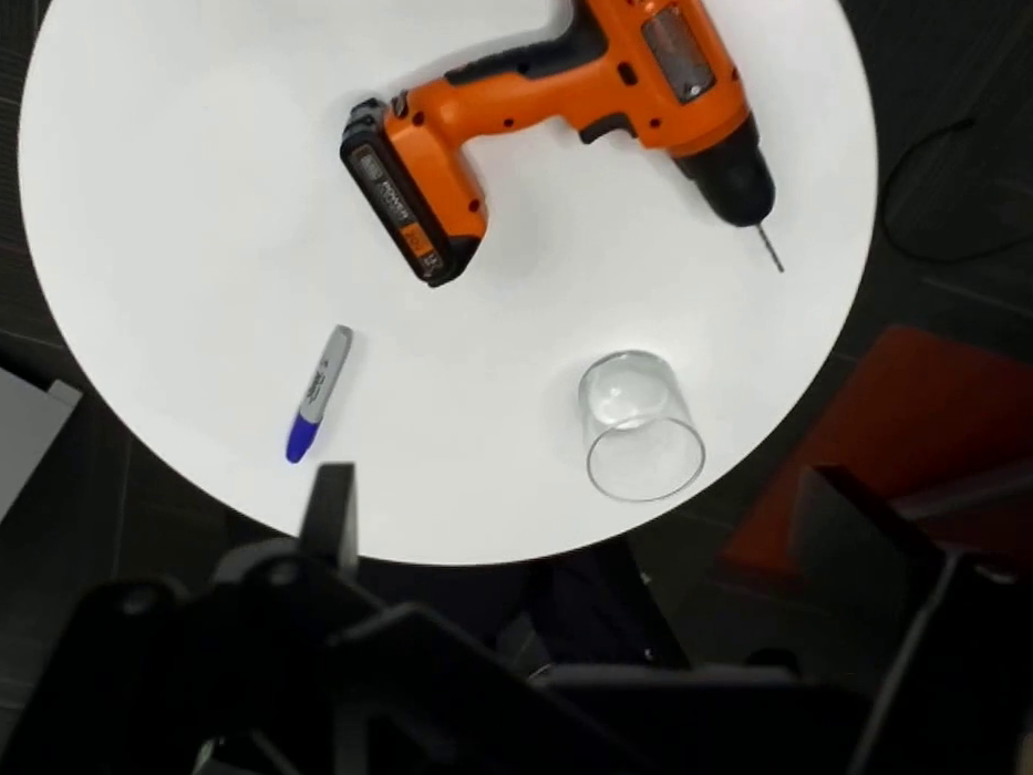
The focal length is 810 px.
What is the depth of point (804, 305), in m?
0.60
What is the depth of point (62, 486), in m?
1.78
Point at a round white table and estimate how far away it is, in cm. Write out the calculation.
Pixel: (181, 199)
Endpoints: (40, 282), (858, 282)
Size in pixels = 858 - 40 = 818 px
Real size ≈ 60.9 cm
Distance = focal length × real size / size in pixels = 810 × 60.9 / 818 = 60.3 cm
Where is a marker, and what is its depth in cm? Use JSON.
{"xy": [320, 391], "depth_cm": 65.9}
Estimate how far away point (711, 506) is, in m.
1.79
